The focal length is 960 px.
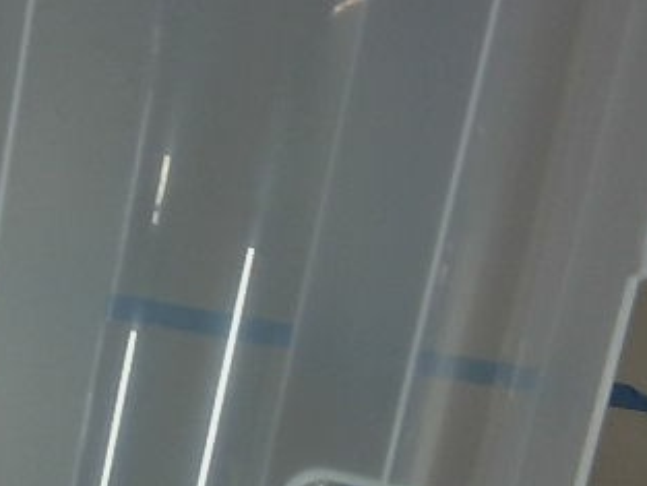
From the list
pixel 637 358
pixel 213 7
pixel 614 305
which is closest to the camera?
pixel 614 305

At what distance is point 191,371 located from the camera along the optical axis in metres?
0.38

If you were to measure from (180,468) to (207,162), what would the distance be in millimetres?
124

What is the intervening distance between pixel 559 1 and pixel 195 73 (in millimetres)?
138

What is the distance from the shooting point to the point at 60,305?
36.9cm

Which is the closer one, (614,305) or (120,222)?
(614,305)

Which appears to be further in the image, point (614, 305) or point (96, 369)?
point (96, 369)

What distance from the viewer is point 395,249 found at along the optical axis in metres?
0.38

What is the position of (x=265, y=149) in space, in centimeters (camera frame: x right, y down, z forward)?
(-2.2, -3.6, 36.6)

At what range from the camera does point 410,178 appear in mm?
372

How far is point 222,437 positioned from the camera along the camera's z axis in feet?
1.25

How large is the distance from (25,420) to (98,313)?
54mm

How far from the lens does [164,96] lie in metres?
0.36

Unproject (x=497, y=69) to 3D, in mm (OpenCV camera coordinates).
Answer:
(65, -65, 368)

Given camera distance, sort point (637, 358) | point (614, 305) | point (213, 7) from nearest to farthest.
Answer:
1. point (614, 305)
2. point (213, 7)
3. point (637, 358)

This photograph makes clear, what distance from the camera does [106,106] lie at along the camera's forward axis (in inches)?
14.15

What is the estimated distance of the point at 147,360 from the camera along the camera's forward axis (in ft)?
1.23

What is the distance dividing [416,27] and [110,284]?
15.2 centimetres

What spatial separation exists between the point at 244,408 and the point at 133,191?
0.319ft

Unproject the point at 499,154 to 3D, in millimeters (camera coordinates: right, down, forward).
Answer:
(67, -34, 372)

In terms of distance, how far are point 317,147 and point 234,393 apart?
0.337ft

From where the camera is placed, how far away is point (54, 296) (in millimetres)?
368
